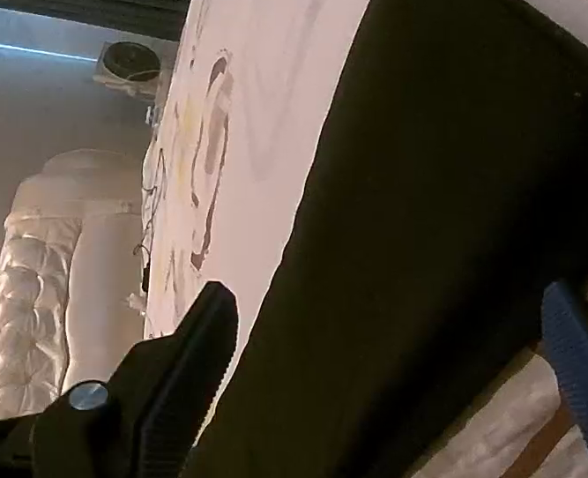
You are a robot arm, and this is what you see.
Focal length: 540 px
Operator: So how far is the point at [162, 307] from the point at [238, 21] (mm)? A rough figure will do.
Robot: around 772 mm
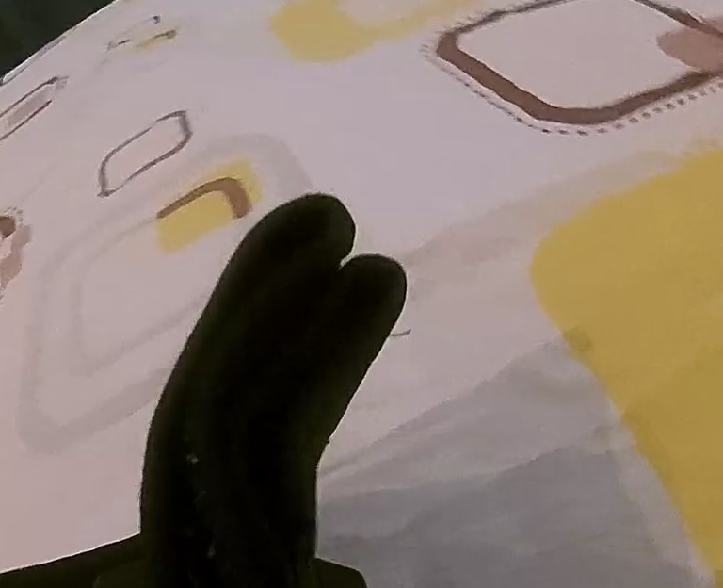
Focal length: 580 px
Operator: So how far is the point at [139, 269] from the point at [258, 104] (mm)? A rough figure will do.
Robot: around 208 mm
